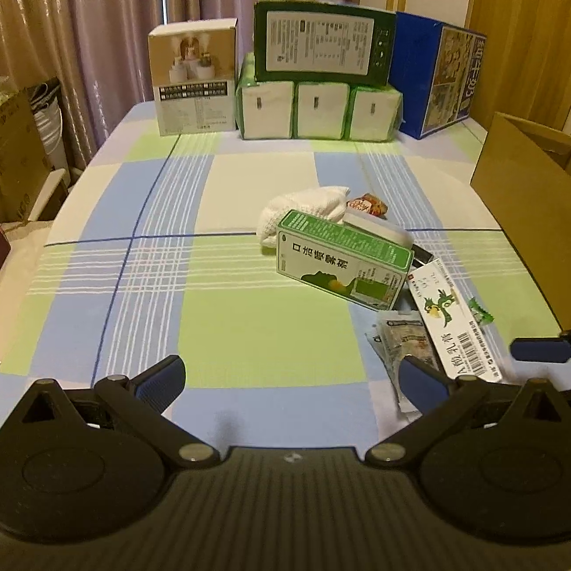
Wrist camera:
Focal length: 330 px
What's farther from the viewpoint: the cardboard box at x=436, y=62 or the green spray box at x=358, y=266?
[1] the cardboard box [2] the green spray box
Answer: 1
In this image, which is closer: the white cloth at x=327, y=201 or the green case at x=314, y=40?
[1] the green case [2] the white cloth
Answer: 2
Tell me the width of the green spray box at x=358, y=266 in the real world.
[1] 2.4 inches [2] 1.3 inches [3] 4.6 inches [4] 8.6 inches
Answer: 1
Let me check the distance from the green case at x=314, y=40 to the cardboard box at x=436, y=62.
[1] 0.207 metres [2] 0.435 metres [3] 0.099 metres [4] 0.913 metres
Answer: 1
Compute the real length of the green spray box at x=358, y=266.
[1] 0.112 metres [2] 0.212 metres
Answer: 1
